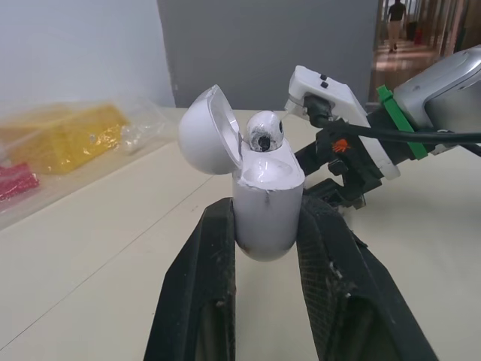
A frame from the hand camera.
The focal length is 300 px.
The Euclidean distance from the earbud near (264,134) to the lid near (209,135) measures 0.017 m.
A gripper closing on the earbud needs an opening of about 0.011 m.
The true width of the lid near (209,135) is 0.019 m.
